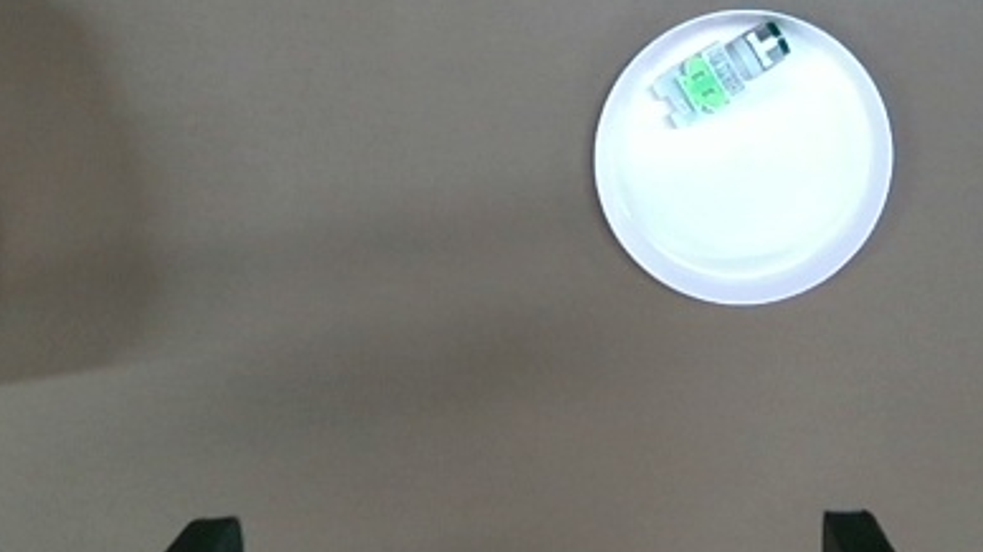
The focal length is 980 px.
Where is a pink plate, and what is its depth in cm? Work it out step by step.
Location: (746, 229)
Edges: (594, 158), (893, 158)
Span in the image = 893 - 594 = 299 px
Actual span ≈ 18.6 cm
Depth = focal length * actual span / span in the image = 980 * 18.6 / 299 = 61.0 cm
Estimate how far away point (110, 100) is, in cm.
63.7
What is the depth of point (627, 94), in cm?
61.4
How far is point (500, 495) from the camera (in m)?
0.663
